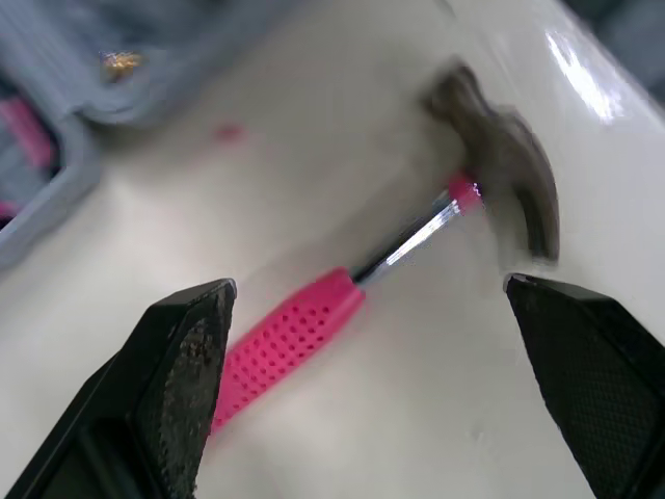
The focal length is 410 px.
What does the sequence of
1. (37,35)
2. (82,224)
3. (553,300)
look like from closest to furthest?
1. (553,300)
2. (37,35)
3. (82,224)

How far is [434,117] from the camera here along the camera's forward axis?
14.2 centimetres

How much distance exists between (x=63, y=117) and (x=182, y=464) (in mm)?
129

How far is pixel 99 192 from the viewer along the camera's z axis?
15.7 centimetres

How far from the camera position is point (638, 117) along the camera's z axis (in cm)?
13.8

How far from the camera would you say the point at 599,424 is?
0.07 m

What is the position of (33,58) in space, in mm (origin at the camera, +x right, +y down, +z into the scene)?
(-100, -64, 133)

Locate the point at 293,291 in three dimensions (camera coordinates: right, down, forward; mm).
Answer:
(-16, 15, 153)

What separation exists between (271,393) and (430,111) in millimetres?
118

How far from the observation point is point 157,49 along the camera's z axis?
13.6 centimetres

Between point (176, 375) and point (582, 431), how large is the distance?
2.80 inches

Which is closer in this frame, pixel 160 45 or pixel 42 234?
pixel 160 45

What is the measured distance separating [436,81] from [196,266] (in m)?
0.11

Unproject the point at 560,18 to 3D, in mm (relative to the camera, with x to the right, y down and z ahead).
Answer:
(77, -80, 139)

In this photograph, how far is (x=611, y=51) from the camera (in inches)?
5.42

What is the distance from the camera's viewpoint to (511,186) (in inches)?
5.47

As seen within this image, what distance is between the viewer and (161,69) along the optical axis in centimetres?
13.5

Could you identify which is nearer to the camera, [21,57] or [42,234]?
[21,57]

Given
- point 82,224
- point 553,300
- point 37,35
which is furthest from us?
point 82,224

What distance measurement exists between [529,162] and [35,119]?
0.17 m

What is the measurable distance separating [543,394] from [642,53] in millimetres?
121

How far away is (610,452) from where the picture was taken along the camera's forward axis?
6.6cm
